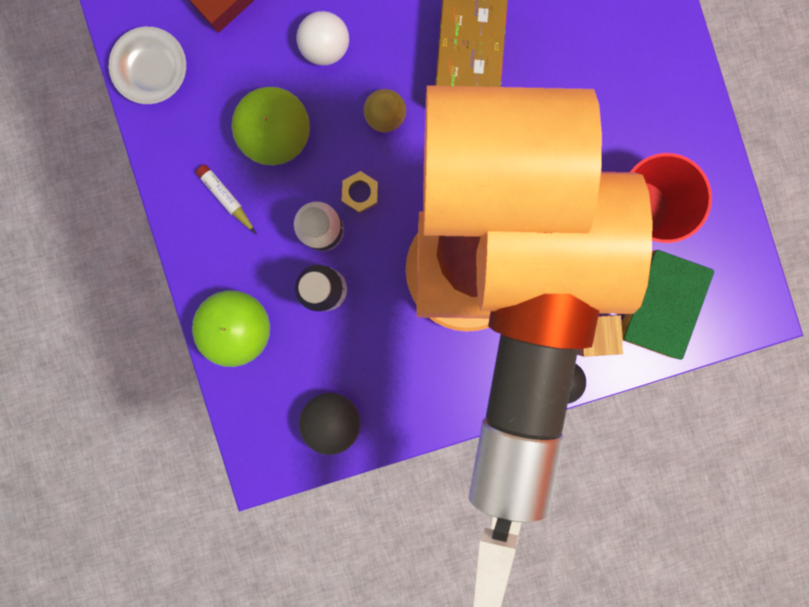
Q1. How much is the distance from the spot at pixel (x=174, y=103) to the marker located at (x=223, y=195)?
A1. Looks like 121 millimetres.

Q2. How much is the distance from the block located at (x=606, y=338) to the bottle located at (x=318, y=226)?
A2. Looks like 330 millimetres.

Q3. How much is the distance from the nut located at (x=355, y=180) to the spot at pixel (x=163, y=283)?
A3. Looks like 1067 millimetres.

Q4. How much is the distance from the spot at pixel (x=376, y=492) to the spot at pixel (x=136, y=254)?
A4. Looks like 706 millimetres.

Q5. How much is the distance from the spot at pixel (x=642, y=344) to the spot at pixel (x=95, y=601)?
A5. Looks like 1451 millimetres.

